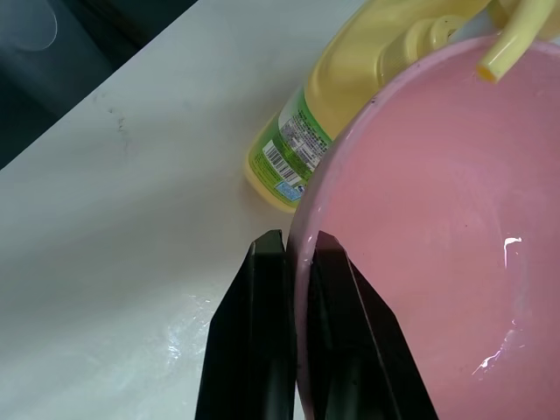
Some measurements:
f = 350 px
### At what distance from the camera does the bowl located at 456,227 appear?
14.3 cm

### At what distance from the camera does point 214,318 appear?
6.5 cm

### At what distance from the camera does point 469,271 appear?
14.8 cm

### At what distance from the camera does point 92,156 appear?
24.0 cm

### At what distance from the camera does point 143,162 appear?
25.3 cm

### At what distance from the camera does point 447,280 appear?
14.5 cm

